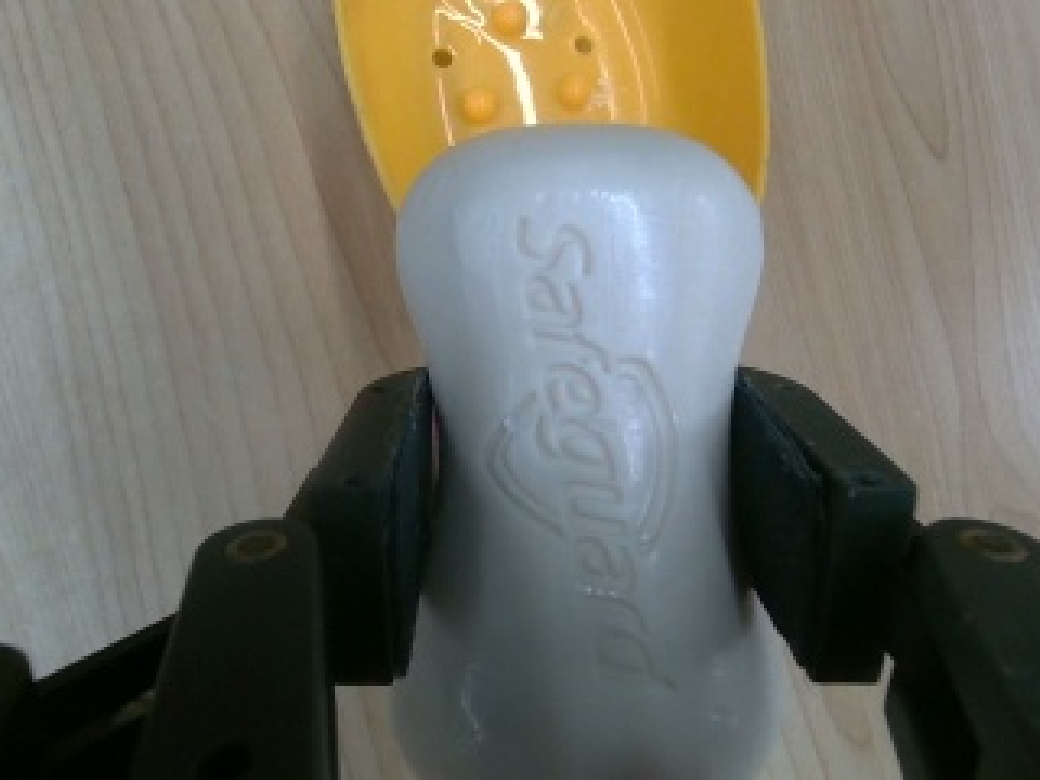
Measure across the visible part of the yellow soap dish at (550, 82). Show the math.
Physical size ≈ 8.0 cm
Edges: (355, 104), (768, 104)
Apparent size = 768 − 355 = 413 px
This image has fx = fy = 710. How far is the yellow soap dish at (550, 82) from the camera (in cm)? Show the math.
Depth = focal length × physical size / apparent size = 710 × 8.0 / 413 = 13.8 cm
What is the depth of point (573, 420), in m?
0.08
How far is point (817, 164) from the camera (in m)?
0.19
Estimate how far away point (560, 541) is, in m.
0.08
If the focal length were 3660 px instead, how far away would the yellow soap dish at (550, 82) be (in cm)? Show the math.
Depth = focal length × physical size / apparent size = 3660 × 8.0 / 413 = 70.9 cm
